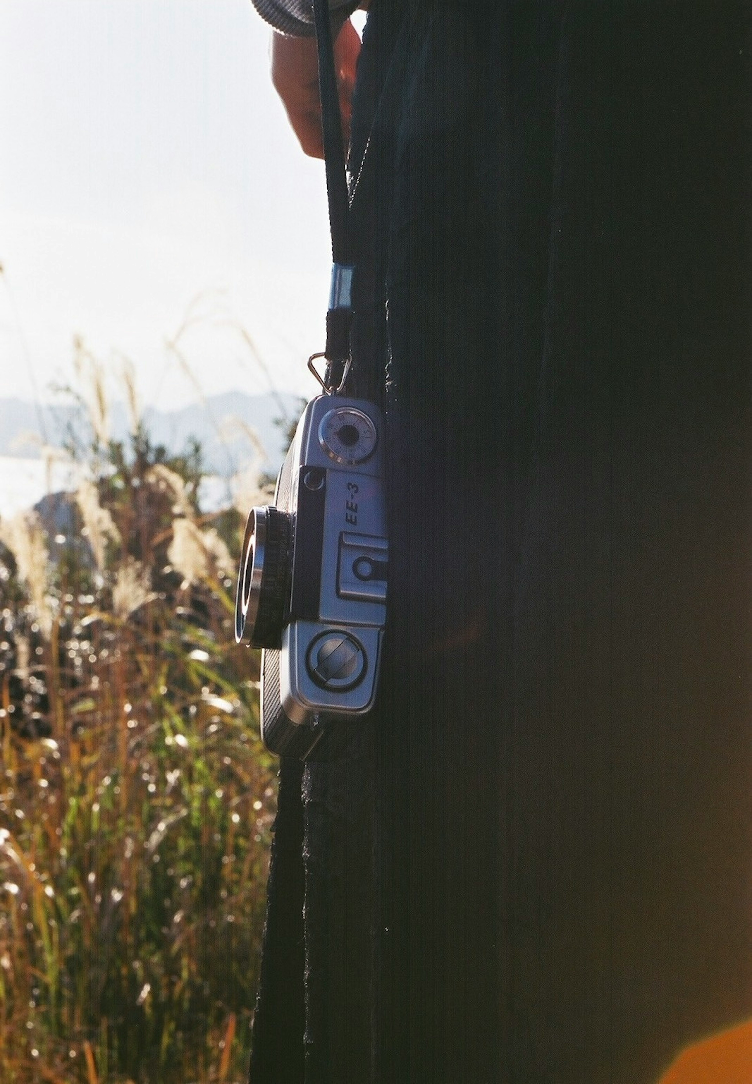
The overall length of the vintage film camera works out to 10.9 centimeters.
